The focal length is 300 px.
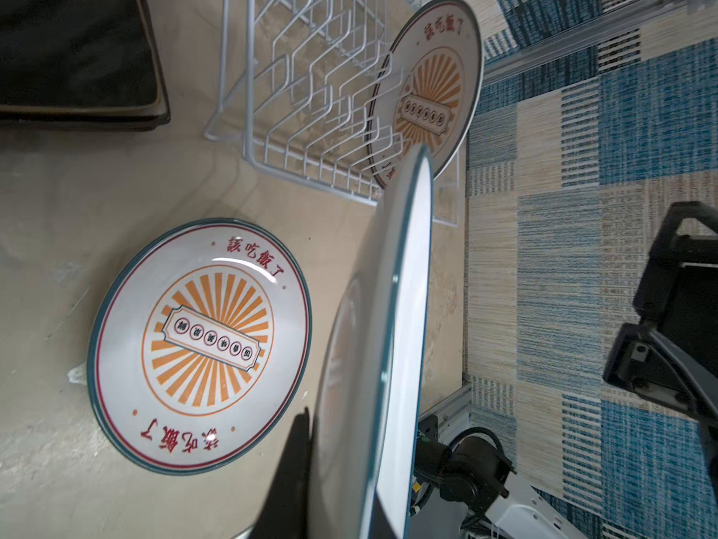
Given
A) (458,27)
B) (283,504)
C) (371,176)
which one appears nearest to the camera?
(283,504)

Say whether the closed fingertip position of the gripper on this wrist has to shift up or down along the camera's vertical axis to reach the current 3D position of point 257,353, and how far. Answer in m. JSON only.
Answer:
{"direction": "down", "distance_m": 0.031}

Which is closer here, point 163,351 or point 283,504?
point 283,504

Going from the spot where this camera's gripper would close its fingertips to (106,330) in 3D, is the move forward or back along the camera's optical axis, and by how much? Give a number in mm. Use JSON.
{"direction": "forward", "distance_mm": 91}

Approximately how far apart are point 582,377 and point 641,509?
0.710ft

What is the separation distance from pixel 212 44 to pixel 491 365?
2.657 ft

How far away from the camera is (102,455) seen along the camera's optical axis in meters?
0.207

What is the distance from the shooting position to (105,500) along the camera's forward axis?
209 millimetres

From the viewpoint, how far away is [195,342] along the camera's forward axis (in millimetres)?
247

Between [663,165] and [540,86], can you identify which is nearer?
[663,165]

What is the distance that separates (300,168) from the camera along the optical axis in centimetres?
35.3

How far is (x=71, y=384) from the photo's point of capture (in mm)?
191

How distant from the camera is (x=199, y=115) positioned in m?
0.256

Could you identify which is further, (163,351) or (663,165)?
(663,165)

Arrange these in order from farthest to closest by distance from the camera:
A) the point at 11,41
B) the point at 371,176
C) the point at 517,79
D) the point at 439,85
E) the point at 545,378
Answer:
the point at 517,79 → the point at 545,378 → the point at 371,176 → the point at 439,85 → the point at 11,41

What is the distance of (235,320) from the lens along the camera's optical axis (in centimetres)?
27.8

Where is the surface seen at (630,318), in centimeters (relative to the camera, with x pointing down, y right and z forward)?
(8.5, 50.7, 63.7)

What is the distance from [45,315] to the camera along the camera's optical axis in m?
0.179

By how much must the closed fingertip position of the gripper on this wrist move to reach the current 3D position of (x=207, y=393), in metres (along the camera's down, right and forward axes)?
(0.055, -0.124, 0.162)

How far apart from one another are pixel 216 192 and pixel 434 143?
0.248m

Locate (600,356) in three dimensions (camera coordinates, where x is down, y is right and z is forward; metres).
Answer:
(0.161, 0.473, 0.662)

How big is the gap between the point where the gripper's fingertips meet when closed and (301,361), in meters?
0.245

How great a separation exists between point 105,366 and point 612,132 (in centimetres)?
88.2

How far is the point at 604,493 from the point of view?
657mm

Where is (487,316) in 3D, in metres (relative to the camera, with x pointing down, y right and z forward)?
(0.109, 0.313, 0.795)

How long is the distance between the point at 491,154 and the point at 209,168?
2.410 ft

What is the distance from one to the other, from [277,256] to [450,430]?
609 mm
